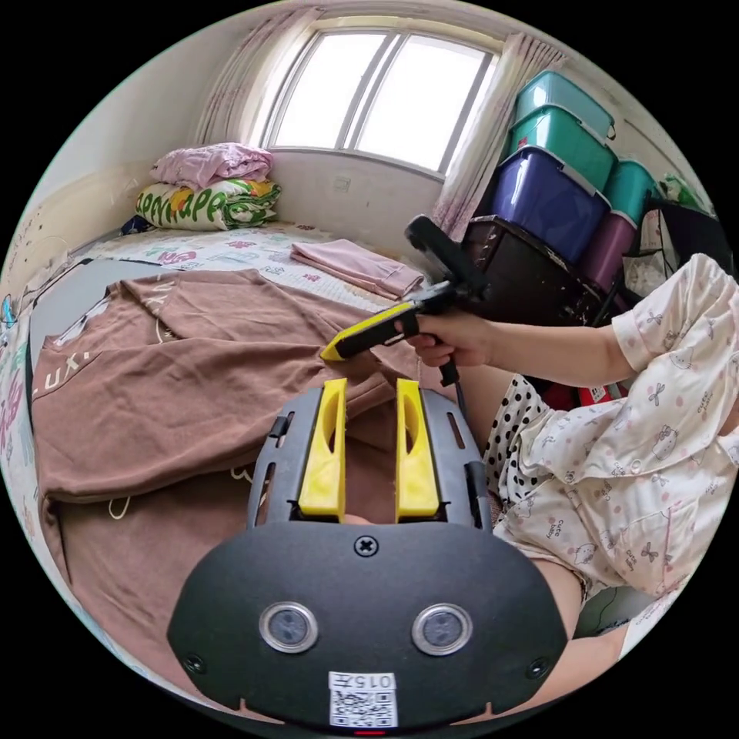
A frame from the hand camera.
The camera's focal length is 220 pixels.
How far into the scene is pixel column 252, row 359, counting from the camera (cm)? Leave out the unit.
36.3
Who is nearer to the camera, pixel column 430, row 311 or pixel column 192, row 258?
pixel column 430, row 311
Does pixel column 369, row 192 or pixel column 341, row 235 sit farther from the camera?
pixel column 341, row 235
Any idea how far pixel column 369, row 192 is from pixel column 366, row 435 (cm)? Leave out the unit.
212.0
Report the depth value at pixel column 389, row 229. (in cm) Leave out the unit.
169.5
Under 20 cm from the camera, pixel column 366, row 435? Return a boolean.
False
I'm wondering how far pixel column 252, row 359 is from pixel column 389, row 229. (in cm) Leave out the unit.
191.2
